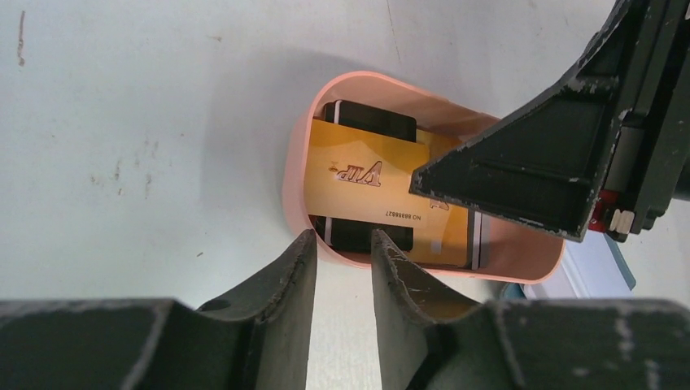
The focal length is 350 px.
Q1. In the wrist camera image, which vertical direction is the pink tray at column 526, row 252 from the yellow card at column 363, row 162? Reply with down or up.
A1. down

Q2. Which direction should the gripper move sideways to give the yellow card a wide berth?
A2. left

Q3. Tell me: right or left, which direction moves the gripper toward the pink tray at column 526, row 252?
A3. right

